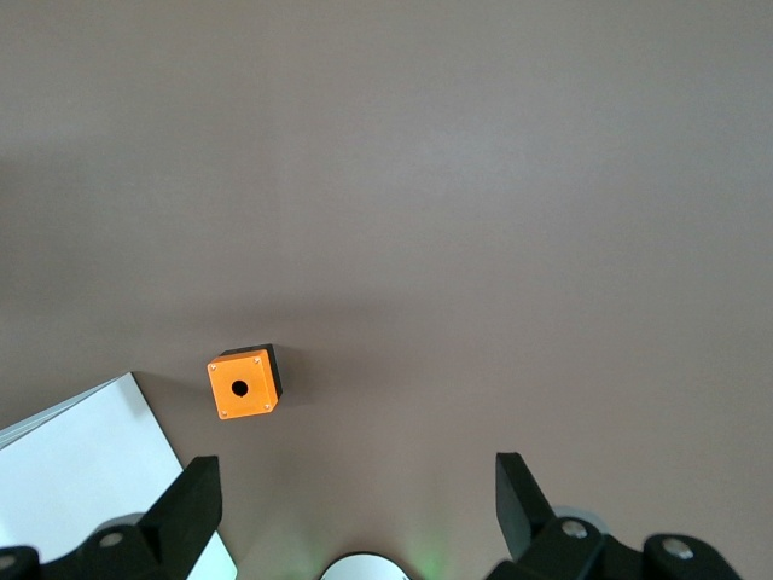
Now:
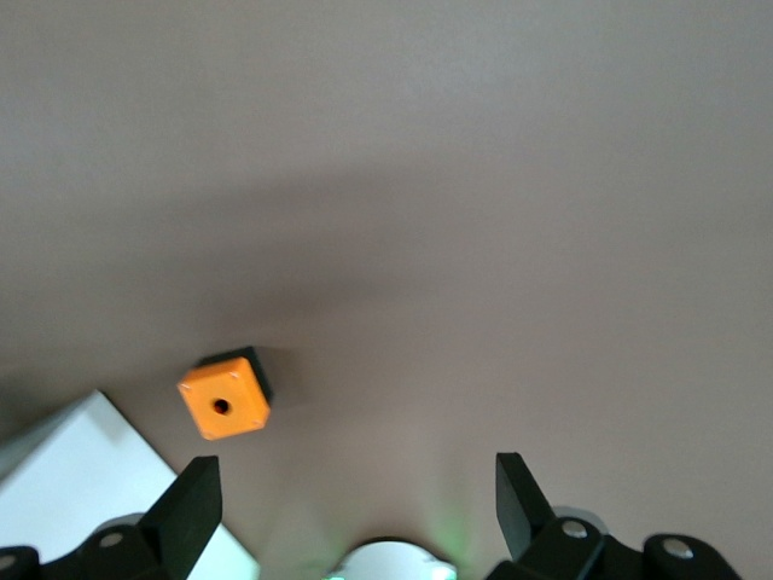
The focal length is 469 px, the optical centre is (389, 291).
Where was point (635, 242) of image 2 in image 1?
[600, 286]
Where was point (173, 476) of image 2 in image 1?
[178, 467]
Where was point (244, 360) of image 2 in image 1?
[265, 352]
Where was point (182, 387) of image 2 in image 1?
[209, 367]
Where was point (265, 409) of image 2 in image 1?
[275, 397]
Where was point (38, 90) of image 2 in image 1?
[146, 117]
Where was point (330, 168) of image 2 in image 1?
[359, 200]
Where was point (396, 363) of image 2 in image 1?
[394, 373]
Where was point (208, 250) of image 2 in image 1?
[250, 256]
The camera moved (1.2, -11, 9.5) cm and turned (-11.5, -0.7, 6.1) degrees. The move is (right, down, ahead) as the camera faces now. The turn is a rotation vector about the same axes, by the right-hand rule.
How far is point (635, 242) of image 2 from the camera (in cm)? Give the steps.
Match in image 1: (600, 286)
Lens distortion: small
With the camera's turn undone = (600, 286) rotated by (11.5, 0.7, -6.1) degrees = (606, 166)
Disparity in y = 166 − 242 = -76 px
Pixels from centre = 166 − 291 = -125 px
Depth = (focal length × move down − pixels from centre × move ahead) ÷ disparity = (469 × (-11) − (-125) × 9.5) ÷ (-76) = (-5159 − (-1187.5)) ÷ (-76) = -3971.5 ÷ (-76) = 52.3 cm
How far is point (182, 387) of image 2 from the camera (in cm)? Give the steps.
Match in image 1: (209, 367)
Lens distortion: small
With the camera's turn undone = (209, 367) rotated by (11.5, 0.7, -6.1) degrees = (222, 290)
Disparity in y = 290 − 387 = -97 px
Pixels from centre = 290 − 291 = -1 px
Depth = (focal length × move down − pixels from centre × move ahead) ÷ disparity = (469 × (-11) − (-1) × 9.5) ÷ (-97) = (-5159 − (-9.5)) ÷ (-97) = -5149.5 ÷ (-97) = 53.1 cm
